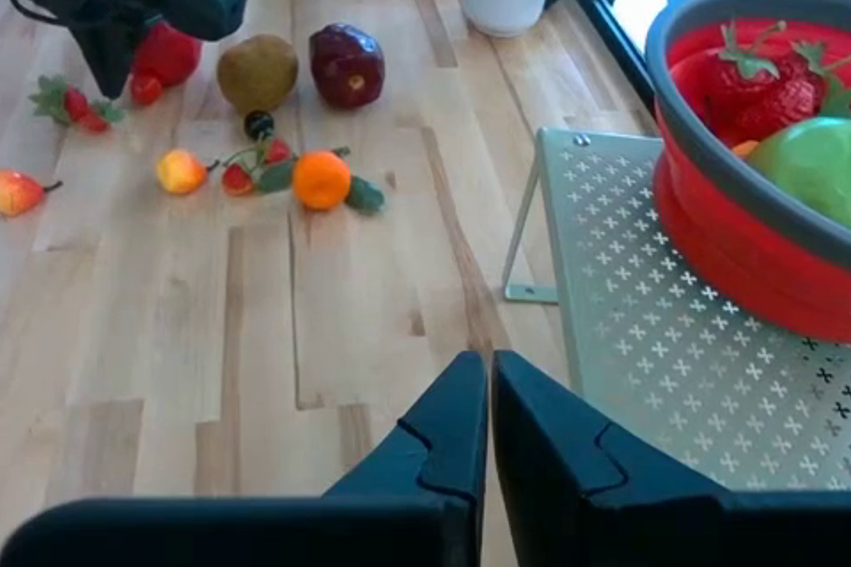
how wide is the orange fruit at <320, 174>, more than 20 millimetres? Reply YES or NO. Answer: YES
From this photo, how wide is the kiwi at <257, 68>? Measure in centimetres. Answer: 6.9 centimetres
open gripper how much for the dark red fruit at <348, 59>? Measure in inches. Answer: 2.5 inches
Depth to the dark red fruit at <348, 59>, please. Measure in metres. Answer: 0.486 metres
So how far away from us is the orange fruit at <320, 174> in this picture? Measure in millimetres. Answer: 425 millimetres
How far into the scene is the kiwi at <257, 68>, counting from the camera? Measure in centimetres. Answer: 47.7 centimetres
